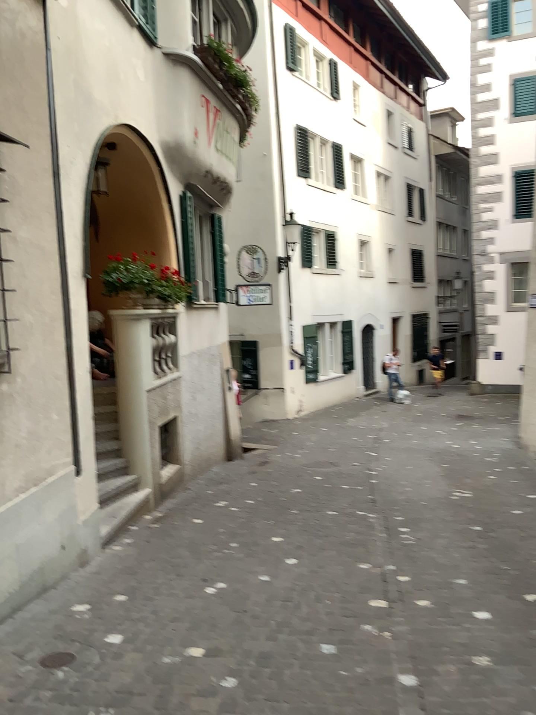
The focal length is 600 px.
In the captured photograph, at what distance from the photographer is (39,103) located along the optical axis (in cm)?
420

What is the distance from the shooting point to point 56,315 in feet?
14.8

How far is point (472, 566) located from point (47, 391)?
3.46 m

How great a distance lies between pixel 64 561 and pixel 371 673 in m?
2.50

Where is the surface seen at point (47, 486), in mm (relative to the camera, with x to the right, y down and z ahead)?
(-1594, 939, 4293)

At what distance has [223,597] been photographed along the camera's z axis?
4039 millimetres

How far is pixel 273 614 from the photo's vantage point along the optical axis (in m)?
3.78

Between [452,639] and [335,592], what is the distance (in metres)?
0.95

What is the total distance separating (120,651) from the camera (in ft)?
10.8

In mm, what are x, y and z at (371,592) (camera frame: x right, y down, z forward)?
(712, 1648, 4156)

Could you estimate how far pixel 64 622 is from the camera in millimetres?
3637

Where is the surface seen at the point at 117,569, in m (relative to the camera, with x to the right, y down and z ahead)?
(-1.16, 1.63, 4.55)

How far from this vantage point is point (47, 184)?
428cm

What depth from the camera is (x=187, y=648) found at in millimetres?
3314

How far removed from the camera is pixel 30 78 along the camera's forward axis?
13.5ft
